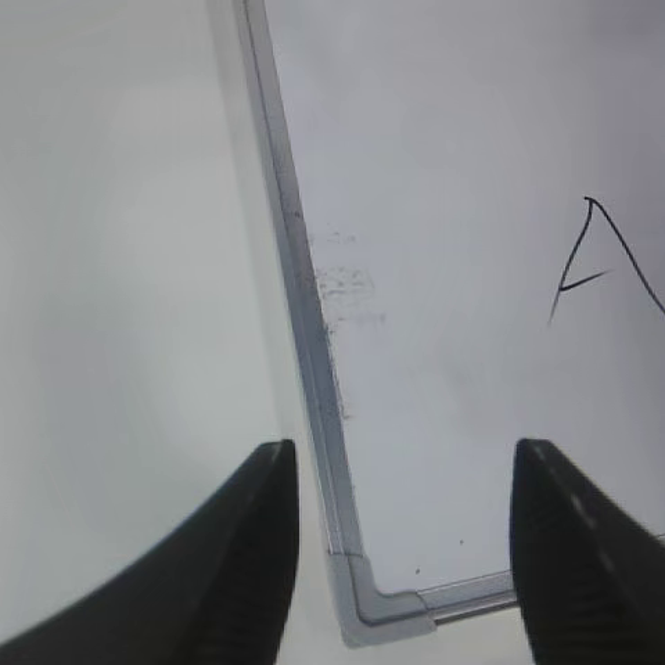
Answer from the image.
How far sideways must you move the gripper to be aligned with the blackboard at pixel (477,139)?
4.3cm to the right
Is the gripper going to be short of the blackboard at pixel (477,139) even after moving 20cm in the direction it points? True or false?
true
